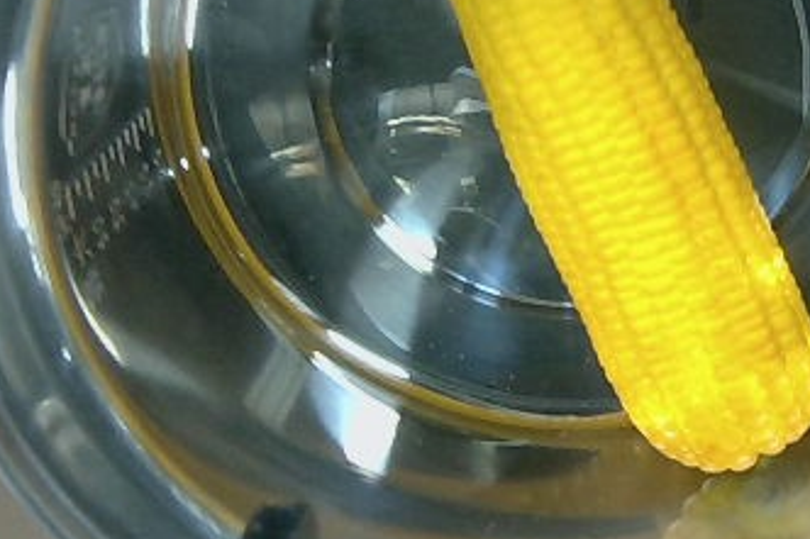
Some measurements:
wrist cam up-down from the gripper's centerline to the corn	4.1 cm up
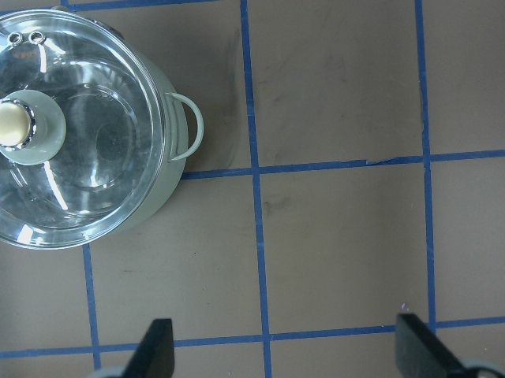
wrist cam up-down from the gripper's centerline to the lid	9.7 cm up
